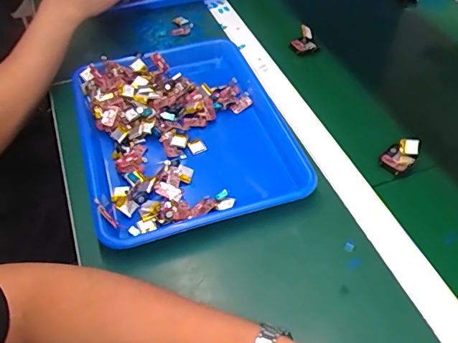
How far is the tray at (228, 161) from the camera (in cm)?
59.0
